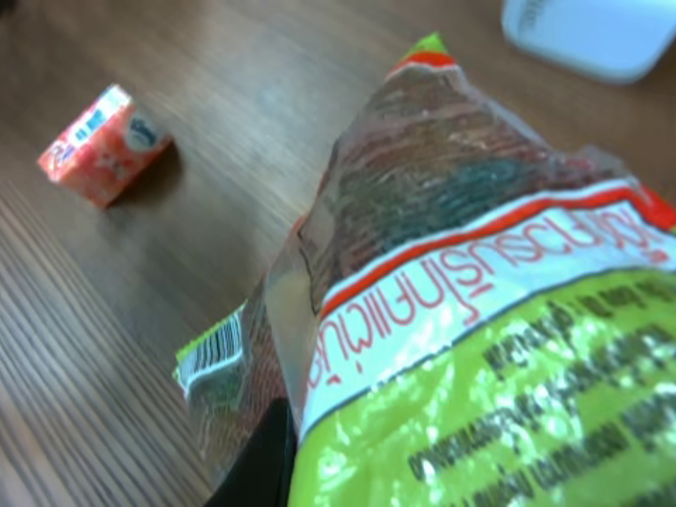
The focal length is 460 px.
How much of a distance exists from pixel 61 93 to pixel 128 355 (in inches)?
9.09

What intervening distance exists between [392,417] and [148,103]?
1.153ft

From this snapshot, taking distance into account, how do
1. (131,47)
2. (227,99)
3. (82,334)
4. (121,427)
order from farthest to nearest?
(131,47) → (227,99) → (82,334) → (121,427)

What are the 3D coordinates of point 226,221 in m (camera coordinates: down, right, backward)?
(-0.022, -0.076, -0.307)

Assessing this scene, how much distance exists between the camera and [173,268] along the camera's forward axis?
1.001ft

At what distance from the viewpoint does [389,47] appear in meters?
0.32

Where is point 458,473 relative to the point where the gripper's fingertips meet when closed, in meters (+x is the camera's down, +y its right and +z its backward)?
(-0.008, 0.020, 0.040)

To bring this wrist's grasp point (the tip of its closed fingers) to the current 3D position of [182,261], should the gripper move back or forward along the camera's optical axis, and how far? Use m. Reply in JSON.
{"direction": "forward", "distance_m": 0.211}

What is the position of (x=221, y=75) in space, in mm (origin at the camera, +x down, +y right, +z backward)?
(-135, -88, -339)

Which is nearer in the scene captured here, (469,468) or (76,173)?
(469,468)

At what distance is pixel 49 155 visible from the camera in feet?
0.94

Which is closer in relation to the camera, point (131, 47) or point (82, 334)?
point (82, 334)

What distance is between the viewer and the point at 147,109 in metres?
0.34

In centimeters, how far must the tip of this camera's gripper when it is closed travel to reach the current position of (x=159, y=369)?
22.7

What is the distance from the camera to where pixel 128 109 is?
11.23 inches

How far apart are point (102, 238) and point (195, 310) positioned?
95 millimetres

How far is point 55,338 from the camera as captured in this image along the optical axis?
0.31 metres

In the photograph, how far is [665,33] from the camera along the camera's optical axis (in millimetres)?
248

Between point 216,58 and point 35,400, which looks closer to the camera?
point 35,400

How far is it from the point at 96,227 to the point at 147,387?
0.12 m

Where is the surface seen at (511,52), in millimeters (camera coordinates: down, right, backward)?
(-131, 113, -302)

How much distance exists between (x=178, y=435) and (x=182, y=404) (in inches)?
0.72

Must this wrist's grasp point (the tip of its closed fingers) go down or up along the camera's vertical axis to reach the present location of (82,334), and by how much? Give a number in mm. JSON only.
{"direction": "down", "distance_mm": 22}

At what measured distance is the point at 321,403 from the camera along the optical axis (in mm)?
66

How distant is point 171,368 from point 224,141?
0.526ft

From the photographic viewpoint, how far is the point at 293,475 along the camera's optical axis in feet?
0.21

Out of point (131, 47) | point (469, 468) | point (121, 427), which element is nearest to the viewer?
point (469, 468)
